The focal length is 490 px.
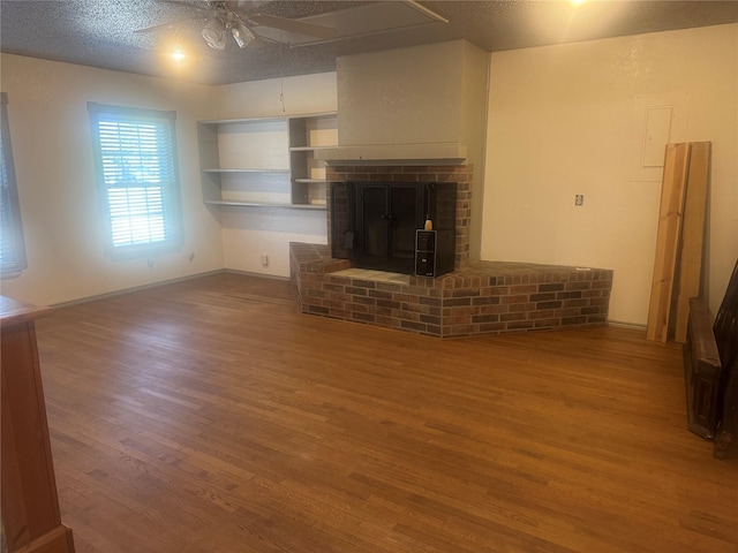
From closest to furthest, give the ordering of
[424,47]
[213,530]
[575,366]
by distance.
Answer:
[213,530]
[575,366]
[424,47]

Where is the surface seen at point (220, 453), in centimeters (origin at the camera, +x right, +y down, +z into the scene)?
(-74, 88, 243)

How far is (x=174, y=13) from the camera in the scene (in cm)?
330

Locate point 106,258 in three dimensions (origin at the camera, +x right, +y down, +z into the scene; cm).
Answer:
(-290, -20, 538)

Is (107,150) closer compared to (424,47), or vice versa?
(424,47)

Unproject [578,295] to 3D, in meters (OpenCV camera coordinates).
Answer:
(1.83, 0.17, 4.25)

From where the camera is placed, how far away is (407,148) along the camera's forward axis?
14.3 feet

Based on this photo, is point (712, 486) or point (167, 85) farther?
point (167, 85)

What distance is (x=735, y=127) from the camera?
3682 mm

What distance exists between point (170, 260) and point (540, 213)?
14.4ft

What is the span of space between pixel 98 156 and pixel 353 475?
461 cm

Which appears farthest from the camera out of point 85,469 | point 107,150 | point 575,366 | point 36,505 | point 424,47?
point 107,150

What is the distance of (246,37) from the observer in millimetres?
2703

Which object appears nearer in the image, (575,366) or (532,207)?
(575,366)

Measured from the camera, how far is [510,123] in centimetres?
449

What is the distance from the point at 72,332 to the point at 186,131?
116 inches

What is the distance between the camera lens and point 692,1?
10.2 ft

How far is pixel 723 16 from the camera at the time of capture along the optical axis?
3426 mm

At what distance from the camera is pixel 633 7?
10.6ft

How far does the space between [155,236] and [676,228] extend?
212 inches

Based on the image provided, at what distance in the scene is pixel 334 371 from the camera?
3.41 metres

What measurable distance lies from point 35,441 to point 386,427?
163 cm

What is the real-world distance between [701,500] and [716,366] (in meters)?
0.69
